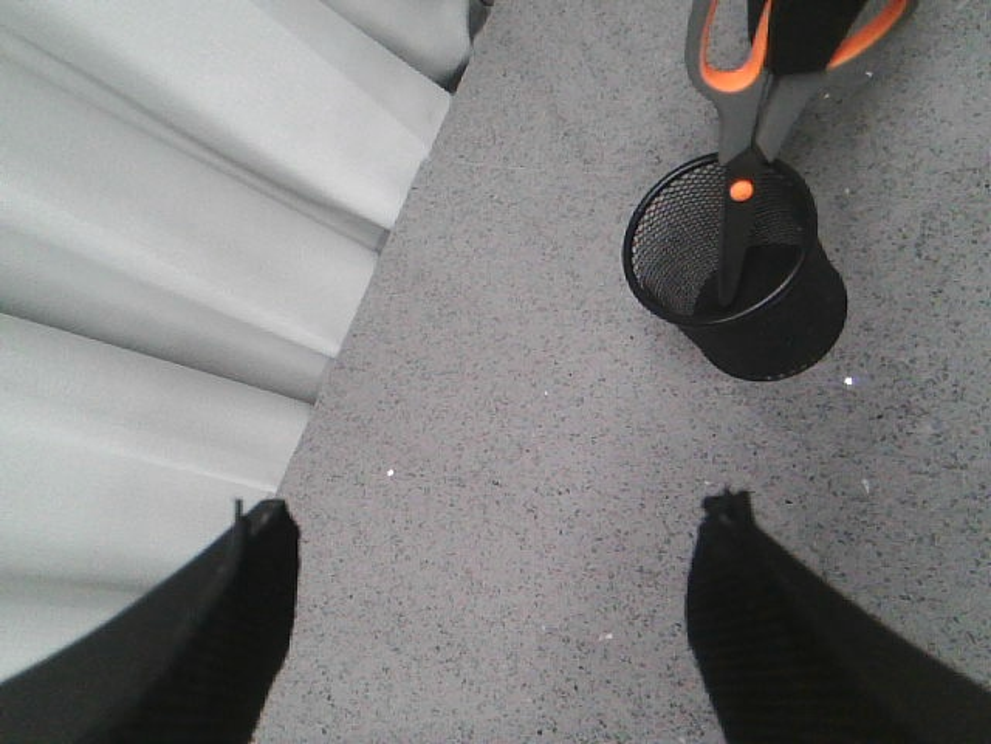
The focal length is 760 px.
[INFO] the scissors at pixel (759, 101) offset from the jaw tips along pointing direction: 21.9 centimetres
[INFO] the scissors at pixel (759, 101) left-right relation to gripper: right
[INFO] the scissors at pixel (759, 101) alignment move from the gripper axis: right by 10.7 centimetres, then up by 5.4 centimetres
